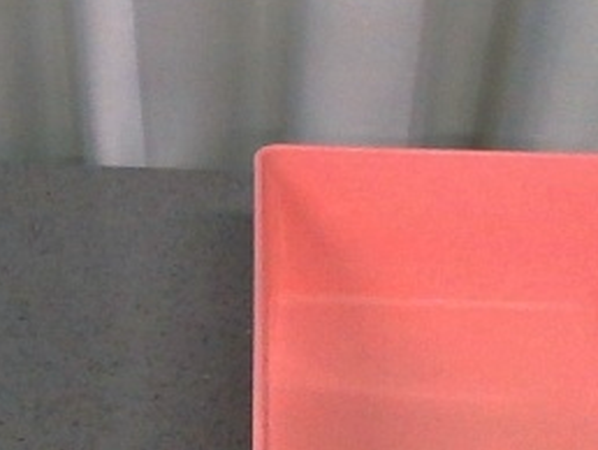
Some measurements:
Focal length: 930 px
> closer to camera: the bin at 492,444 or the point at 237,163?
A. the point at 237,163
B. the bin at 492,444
B.
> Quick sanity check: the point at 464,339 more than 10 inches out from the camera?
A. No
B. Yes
B.
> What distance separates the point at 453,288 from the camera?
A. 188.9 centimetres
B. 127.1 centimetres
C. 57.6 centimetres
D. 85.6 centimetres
C.
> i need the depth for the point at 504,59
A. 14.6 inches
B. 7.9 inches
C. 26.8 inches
C.
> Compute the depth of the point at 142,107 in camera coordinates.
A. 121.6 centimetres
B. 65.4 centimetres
B.
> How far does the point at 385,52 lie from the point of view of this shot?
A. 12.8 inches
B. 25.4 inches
B.
